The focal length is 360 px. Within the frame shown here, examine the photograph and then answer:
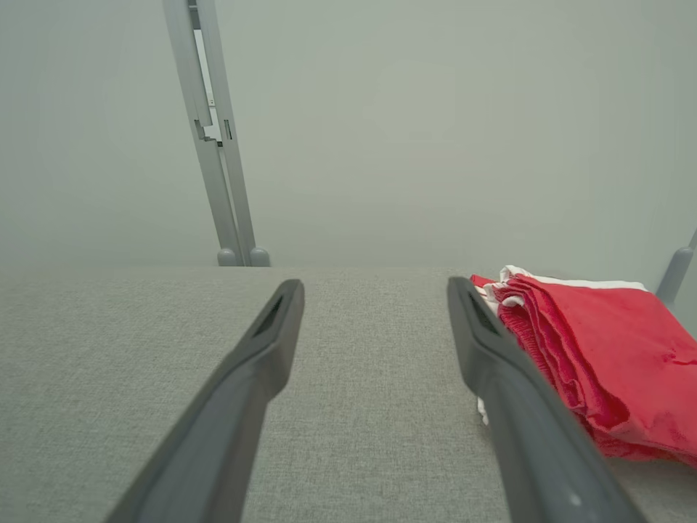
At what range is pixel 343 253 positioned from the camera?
782 millimetres

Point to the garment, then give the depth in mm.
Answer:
[630, 370], 222 mm

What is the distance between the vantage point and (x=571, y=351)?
21.0 cm

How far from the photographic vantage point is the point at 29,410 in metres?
0.265

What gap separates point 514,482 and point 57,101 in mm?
886

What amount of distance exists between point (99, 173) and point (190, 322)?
556 mm

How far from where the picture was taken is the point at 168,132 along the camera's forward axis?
677mm

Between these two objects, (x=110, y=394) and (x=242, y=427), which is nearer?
(x=242, y=427)

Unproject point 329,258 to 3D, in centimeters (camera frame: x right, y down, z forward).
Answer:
(-3.9, -0.6, 78.2)

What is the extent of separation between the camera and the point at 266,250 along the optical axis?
79.1cm

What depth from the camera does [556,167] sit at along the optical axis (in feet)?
2.185

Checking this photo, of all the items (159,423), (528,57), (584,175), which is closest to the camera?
(159,423)

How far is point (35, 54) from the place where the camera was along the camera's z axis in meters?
0.620

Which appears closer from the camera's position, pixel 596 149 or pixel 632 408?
pixel 632 408

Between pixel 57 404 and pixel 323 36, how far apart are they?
0.599 meters

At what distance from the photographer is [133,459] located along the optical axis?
23.1cm

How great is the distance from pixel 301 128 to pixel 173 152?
0.255m

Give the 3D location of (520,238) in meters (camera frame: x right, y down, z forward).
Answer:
(0.361, -0.048, 0.741)
